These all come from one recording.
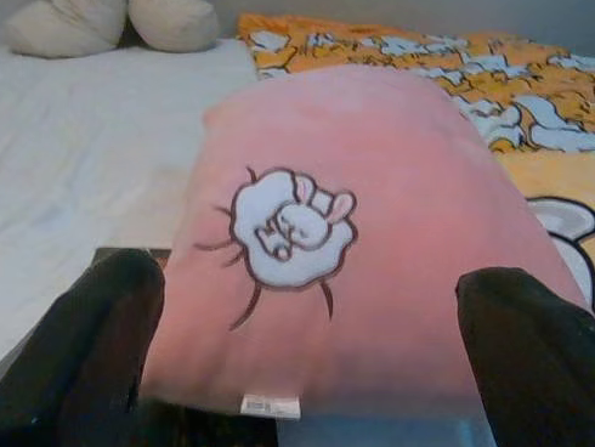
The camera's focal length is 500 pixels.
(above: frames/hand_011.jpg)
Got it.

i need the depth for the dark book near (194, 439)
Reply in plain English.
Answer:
It's about 28.3 centimetres away.
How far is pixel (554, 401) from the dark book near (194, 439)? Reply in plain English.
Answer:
roughly 25.3 centimetres
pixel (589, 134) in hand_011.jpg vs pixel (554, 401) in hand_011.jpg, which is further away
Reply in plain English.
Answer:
Pixel (589, 134) in hand_011.jpg, by depth.
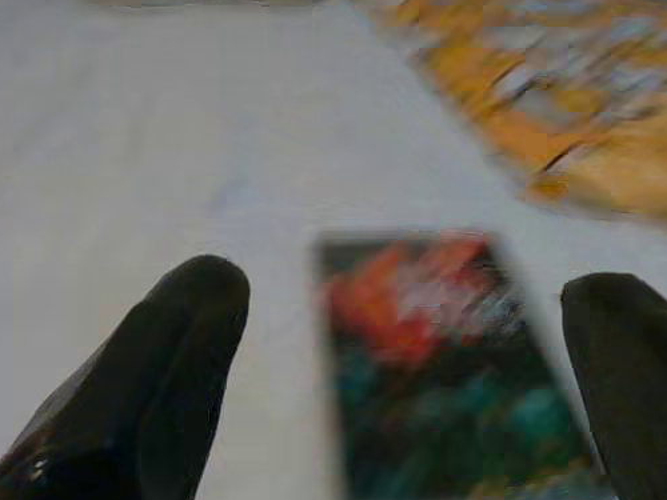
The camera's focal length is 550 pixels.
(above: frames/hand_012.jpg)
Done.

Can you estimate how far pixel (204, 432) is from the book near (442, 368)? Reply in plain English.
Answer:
It's about 26.1 centimetres.
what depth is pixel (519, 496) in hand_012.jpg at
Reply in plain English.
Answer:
27.0 centimetres, roughly.
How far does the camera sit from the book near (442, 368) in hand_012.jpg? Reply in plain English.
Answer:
Somewhere near 32.4 centimetres.
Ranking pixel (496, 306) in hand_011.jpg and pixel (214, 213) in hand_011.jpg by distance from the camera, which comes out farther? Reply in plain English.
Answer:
I'd go with pixel (214, 213) in hand_011.jpg.
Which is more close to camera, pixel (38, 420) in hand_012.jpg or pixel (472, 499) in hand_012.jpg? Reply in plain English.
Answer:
The nearer one is pixel (38, 420) in hand_012.jpg.
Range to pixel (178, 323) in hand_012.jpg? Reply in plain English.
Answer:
Pixel (178, 323) in hand_012.jpg sits about 7.5 centimetres away.
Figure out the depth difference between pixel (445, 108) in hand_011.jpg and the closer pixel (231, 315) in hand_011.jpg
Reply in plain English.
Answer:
Estimated 15.8 centimetres.
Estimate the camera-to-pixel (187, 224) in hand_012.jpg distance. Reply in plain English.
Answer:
Close to 44.2 centimetres.
